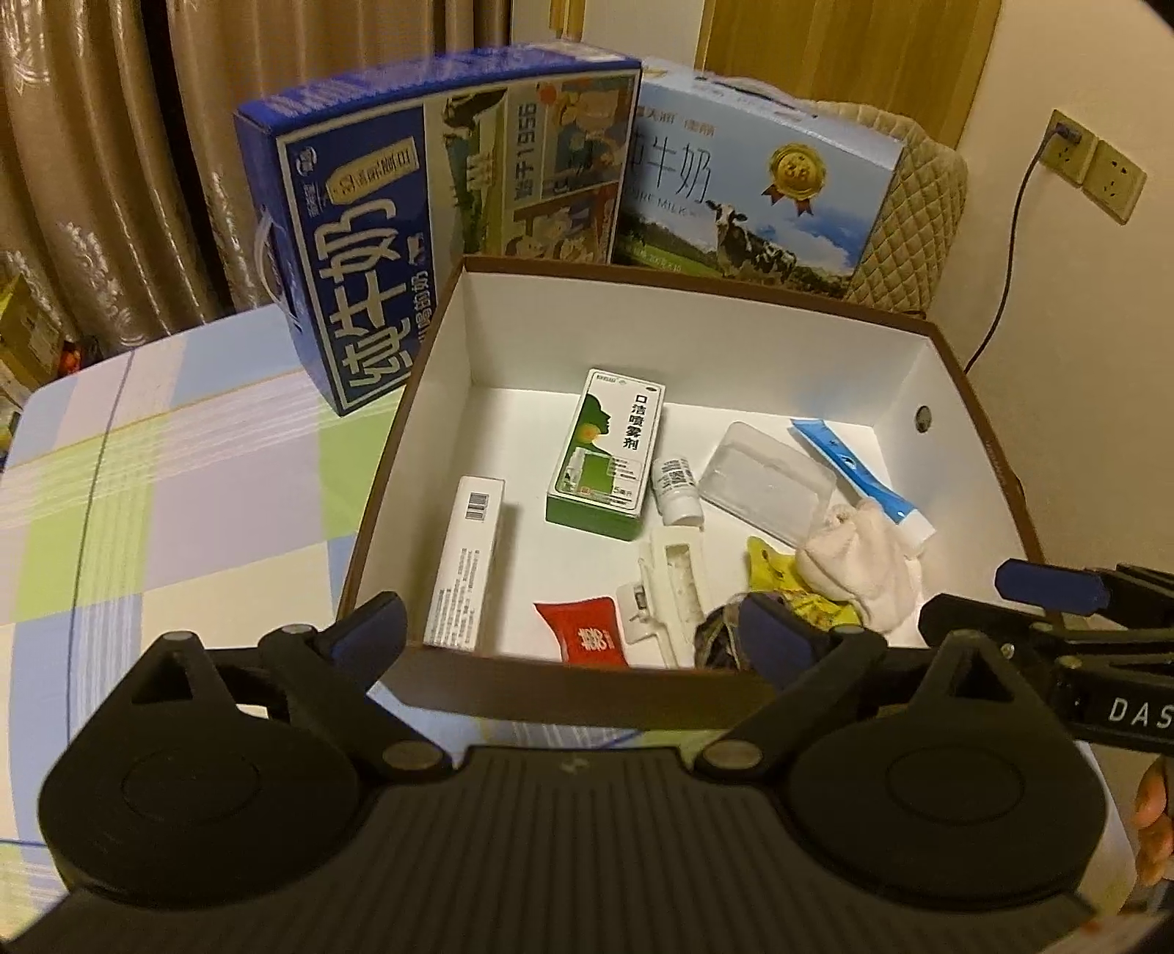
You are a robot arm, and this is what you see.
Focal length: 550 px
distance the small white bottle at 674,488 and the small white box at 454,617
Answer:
About 15.7 centimetres.
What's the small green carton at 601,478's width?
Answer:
Maybe 5.5 centimetres.
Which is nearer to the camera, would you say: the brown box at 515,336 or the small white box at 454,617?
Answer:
The small white box.
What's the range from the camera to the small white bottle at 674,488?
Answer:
I'd say 33.8 centimetres.
